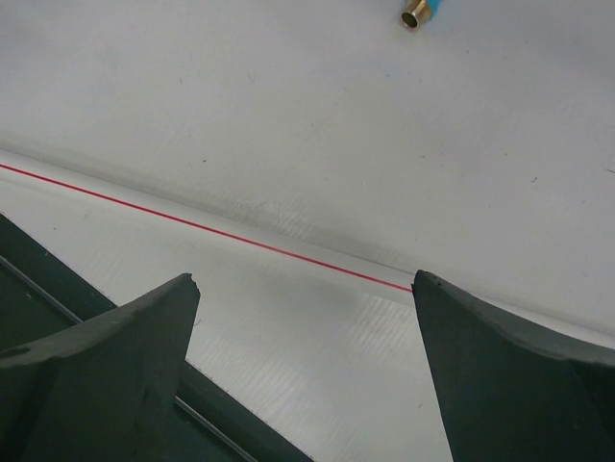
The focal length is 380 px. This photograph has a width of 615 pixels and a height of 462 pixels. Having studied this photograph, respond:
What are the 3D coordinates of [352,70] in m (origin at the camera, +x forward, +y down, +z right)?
(0.322, -0.142, 0.037)

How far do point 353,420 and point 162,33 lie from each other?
0.369 metres

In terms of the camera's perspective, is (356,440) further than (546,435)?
Yes

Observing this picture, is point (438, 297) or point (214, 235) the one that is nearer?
point (438, 297)

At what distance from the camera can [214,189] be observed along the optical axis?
31.8cm

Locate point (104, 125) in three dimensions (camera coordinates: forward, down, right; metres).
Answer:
(0.325, -0.096, -0.178)

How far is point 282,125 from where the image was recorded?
1.051 feet

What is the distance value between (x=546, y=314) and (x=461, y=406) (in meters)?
0.251

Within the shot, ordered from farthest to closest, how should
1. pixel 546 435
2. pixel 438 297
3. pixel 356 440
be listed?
pixel 356 440 > pixel 438 297 > pixel 546 435

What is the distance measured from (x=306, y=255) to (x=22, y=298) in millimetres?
246

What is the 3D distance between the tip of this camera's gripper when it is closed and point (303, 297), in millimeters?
165

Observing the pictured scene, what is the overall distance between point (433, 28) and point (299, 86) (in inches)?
5.02

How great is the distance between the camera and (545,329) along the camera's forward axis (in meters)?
0.089

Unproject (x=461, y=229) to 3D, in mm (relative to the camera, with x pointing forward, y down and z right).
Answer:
(311, -5, 127)

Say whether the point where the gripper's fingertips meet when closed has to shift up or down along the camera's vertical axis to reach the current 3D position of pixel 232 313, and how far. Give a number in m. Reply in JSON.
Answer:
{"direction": "down", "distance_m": 0.047}

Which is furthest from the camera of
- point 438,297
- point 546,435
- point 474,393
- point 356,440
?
point 356,440

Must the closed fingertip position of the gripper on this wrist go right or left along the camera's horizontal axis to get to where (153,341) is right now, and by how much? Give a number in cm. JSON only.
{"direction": "left", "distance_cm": 4.3}

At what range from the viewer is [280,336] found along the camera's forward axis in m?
0.310

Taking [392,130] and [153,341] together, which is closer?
[153,341]

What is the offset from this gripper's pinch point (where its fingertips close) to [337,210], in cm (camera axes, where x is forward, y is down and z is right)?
(16.5, -3.9, 2.6)

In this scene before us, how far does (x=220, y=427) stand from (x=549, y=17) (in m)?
0.447

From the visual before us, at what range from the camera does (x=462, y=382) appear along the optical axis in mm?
103

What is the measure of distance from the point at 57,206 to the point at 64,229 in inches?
0.84

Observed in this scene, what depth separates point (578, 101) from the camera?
12.42 inches

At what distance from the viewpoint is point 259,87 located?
32.3 cm

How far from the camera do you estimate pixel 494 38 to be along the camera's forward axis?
0.321 meters

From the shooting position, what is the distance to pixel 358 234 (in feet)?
1.026
